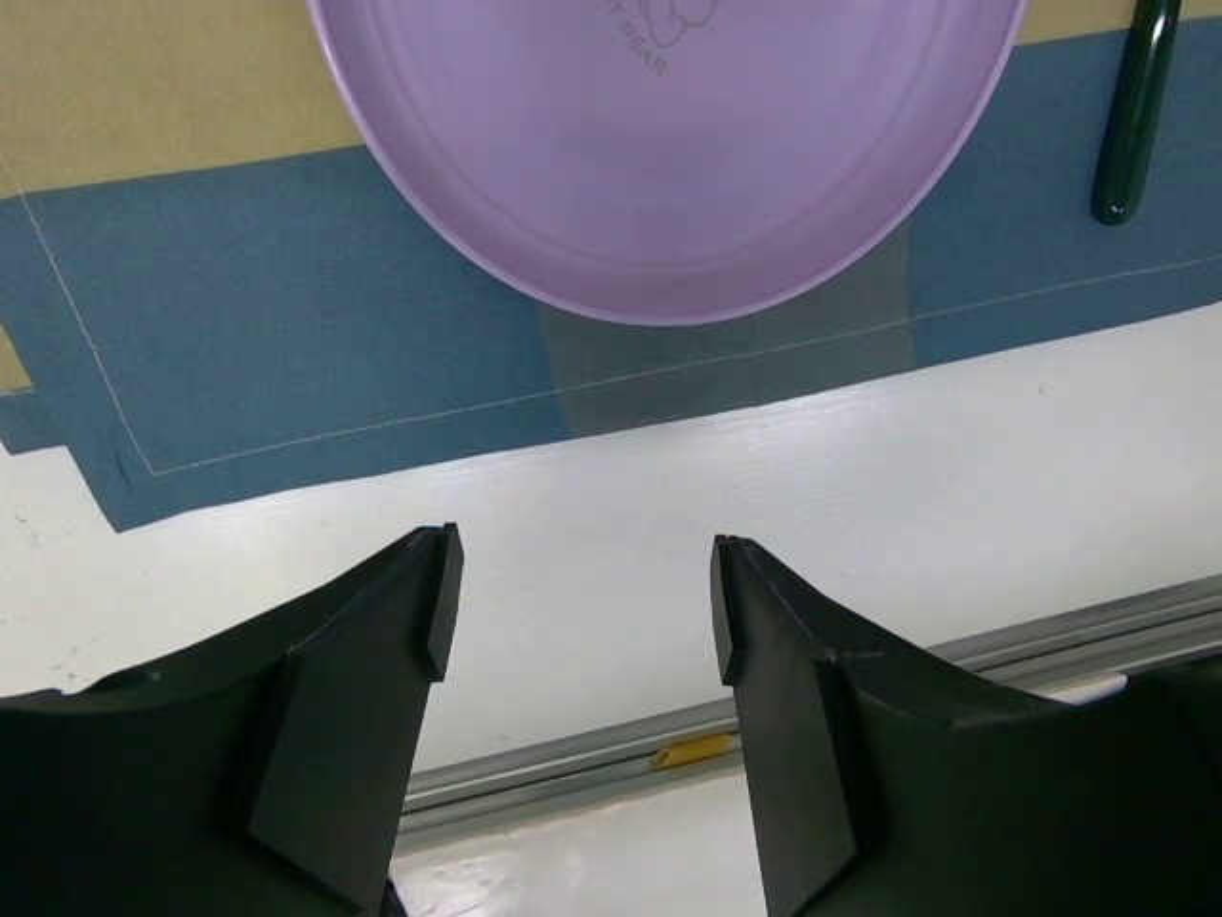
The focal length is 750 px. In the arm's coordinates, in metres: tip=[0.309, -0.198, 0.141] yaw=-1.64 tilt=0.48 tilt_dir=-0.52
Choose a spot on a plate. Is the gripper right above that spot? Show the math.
Plate: pixel (642, 161)
Where the gripper would land: (516, 356)
Offset right in the image ≈ 0.042 m
Offset up in the image ≈ 0.063 m
Image right, in the arm's axes = (cos(yaw), sin(yaw)) = (cos(-1.64), sin(-1.64)) = (-0.069, -0.998)
Image up, in the arm's axes = (-sin(yaw), cos(yaw)) = (0.998, -0.069)
Move = offset right · image right + offset up · image up = 0.042 · (-0.069, -0.998) + 0.063 · (0.998, -0.069) = (0.060, -0.046) m
New position = tip + move = (0.309, -0.198) + (0.060, -0.046) = (0.369, -0.244) m
Distance to move = √(0.060² + (-0.046)²) = 0.076 m
Lined up (within 0.02 m)? 0.076 ≥ 0.02, so no
